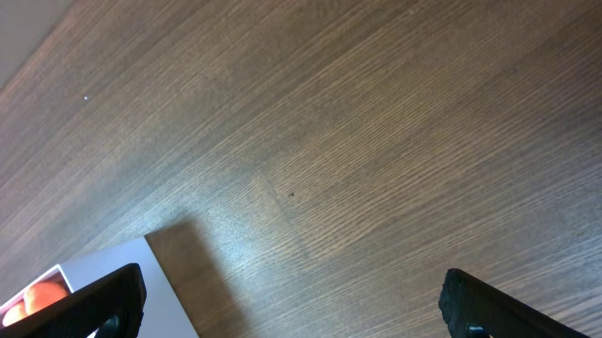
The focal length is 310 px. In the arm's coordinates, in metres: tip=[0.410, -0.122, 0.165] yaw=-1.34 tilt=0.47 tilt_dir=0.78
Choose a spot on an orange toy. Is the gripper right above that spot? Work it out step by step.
Orange toy: pixel (47, 292)
Going straight down, the gripper lands at: (352, 202)
Error right in the picture ≈ -0.258 m
Error up in the picture ≈ -0.081 m
Picture right, in the arm's axes = (cos(yaw), sin(yaw)) = (cos(-1.34), sin(-1.34)) = (0.229, -0.973)
Picture up, in the arm's axes = (-sin(yaw), cos(yaw)) = (0.973, 0.229)
Move = error right × picture right + error up × picture up = -0.258 × (0.229, -0.973) + (-0.081) × (0.973, 0.229) = (-0.138, 0.232) m
Target = tip + move = (0.410, -0.122) + (-0.138, 0.232) = (0.272, 0.110) m
Length of the move = √((-0.138)² + 0.232²) = 0.270 m
Lined up (within 0.02 m)? 0.270 ≥ 0.02, so no
